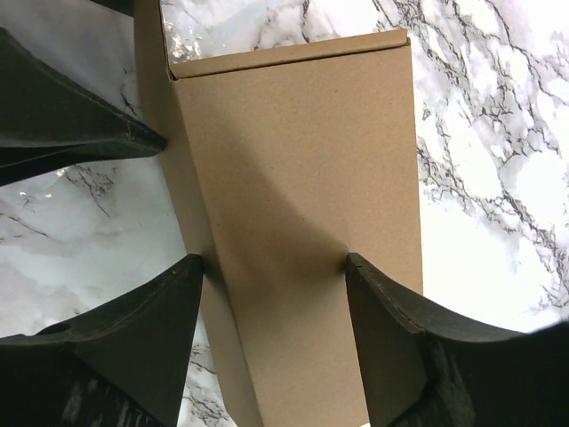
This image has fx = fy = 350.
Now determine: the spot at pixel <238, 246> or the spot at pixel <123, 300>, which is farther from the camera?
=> spot at pixel <238, 246>
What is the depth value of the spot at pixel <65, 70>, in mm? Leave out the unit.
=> 144
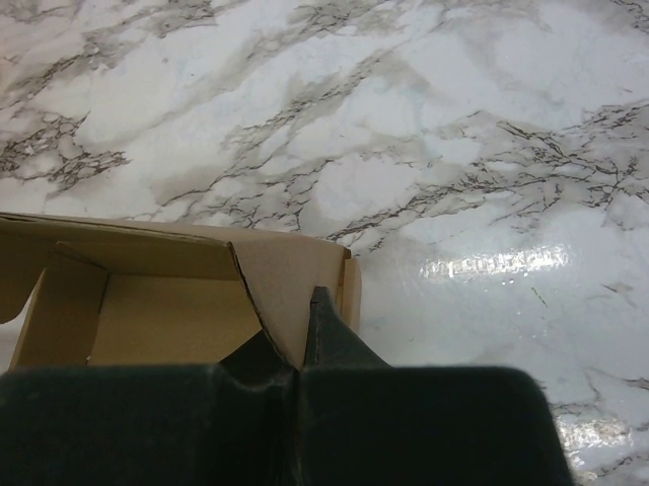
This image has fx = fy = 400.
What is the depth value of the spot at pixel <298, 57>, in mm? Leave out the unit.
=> 277
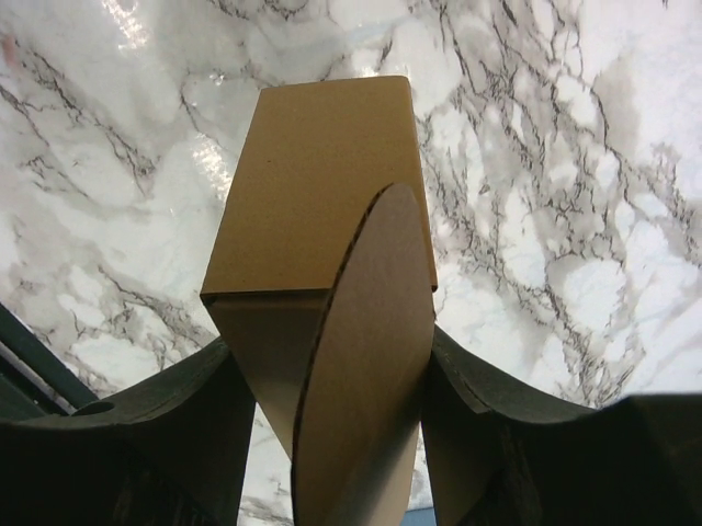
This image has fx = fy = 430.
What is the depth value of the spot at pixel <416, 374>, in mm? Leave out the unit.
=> 103
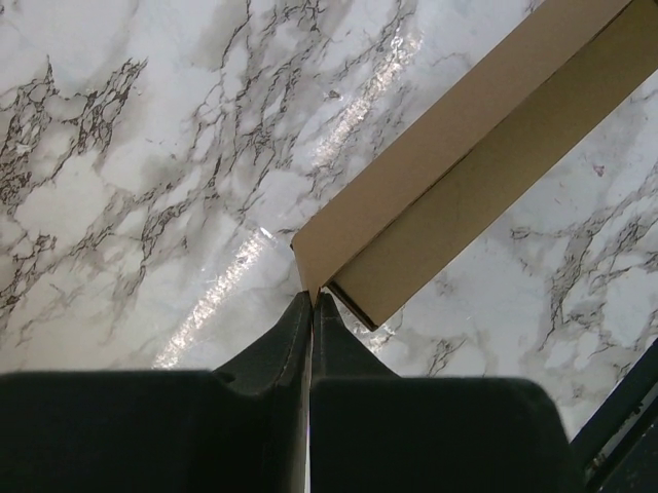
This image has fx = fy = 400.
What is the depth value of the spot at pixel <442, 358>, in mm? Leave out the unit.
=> 266
